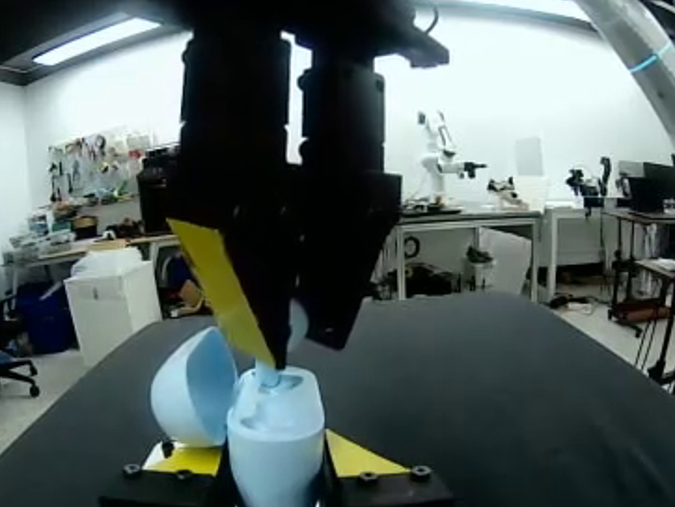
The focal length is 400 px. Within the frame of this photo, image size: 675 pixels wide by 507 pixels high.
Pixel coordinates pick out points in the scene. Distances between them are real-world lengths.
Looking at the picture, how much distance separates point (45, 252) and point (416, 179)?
303.8 cm

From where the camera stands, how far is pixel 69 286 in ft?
6.267

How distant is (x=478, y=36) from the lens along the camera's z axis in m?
2.873

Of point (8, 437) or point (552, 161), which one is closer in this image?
point (8, 437)

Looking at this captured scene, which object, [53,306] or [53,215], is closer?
[53,306]

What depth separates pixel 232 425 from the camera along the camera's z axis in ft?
0.285

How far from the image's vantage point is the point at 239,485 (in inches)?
3.44

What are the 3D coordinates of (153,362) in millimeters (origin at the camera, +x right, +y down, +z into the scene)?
(-250, 148, 482)

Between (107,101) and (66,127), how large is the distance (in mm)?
502

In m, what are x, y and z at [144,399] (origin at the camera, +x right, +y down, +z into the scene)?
(-0.214, 0.164, 0.381)

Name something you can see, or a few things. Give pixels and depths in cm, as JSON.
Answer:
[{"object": "small pale-blue earbud", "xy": [299, 327], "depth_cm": 10.9}]

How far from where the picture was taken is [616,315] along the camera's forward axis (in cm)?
226.2

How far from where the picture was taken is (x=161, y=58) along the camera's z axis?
289.1 cm

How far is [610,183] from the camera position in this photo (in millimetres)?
2787

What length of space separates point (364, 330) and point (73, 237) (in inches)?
122.19

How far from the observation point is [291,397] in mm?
93

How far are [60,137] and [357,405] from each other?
3852 millimetres
